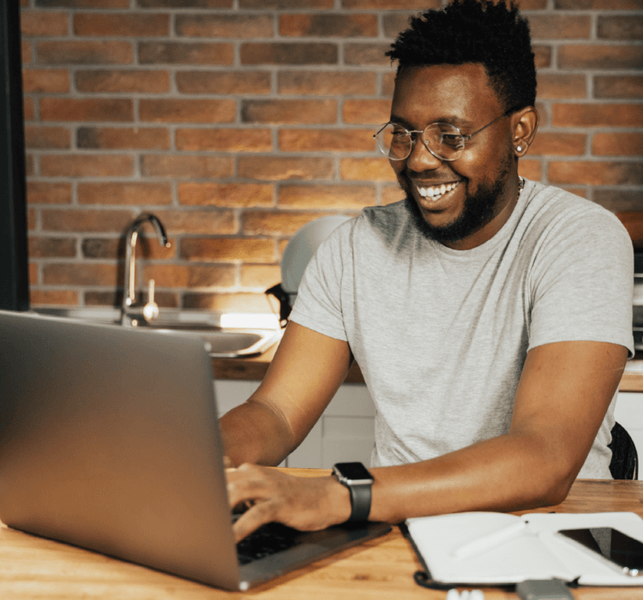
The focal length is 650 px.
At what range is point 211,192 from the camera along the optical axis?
2.21m

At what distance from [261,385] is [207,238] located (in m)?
1.16

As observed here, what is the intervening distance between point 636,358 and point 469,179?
0.83 m

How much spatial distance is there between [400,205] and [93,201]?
1.31m

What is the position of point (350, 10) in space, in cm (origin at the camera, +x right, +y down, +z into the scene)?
(9, -94, 211)

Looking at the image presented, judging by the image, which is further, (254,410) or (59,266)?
(59,266)

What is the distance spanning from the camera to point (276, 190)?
220 centimetres

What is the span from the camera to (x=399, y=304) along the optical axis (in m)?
1.22

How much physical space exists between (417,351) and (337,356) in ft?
0.53

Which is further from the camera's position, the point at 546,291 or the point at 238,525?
the point at 546,291

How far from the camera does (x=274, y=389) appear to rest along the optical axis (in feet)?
3.76

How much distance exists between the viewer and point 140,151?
2217 millimetres

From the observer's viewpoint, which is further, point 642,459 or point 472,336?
point 642,459

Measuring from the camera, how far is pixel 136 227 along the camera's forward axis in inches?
85.7

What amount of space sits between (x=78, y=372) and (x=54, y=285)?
5.90 feet

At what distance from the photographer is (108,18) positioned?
2.17m

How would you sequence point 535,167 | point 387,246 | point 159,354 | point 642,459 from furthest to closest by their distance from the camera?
point 535,167, point 642,459, point 387,246, point 159,354

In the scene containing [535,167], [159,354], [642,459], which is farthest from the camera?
[535,167]

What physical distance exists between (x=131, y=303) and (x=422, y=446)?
50.0 inches

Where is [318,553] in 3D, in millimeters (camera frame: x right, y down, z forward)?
(-3, 268, 688)

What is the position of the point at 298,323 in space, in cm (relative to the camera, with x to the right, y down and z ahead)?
(-4, 5, 125)

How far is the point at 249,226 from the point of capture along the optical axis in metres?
2.21

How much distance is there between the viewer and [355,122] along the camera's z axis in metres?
2.16
